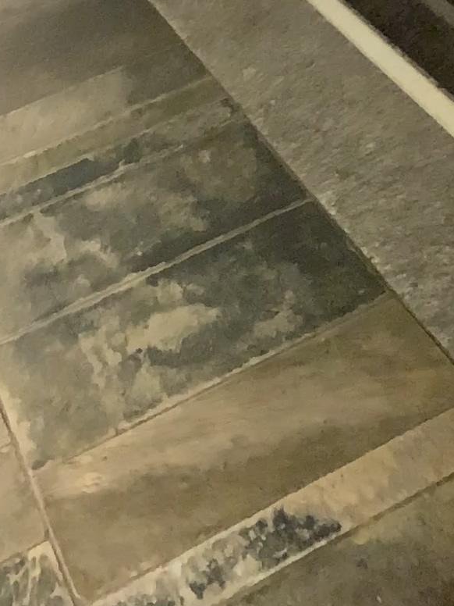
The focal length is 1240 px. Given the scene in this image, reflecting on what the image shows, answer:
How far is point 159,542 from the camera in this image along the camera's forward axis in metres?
1.64

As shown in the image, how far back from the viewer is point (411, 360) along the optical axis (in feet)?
5.76

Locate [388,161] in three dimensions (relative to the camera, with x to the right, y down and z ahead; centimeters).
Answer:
(27, -24, 207)

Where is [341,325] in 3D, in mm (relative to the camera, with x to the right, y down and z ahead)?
(168, 32, 1839)

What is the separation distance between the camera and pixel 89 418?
5.95ft

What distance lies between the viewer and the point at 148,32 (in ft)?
8.33

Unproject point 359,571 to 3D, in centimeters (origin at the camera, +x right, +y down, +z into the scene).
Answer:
(16, 32, 154)

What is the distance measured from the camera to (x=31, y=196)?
7.25 ft

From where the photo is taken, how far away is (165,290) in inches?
77.7

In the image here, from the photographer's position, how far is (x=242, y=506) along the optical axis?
165cm

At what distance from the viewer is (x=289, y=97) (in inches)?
89.4

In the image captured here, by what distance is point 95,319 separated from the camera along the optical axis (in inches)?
77.0
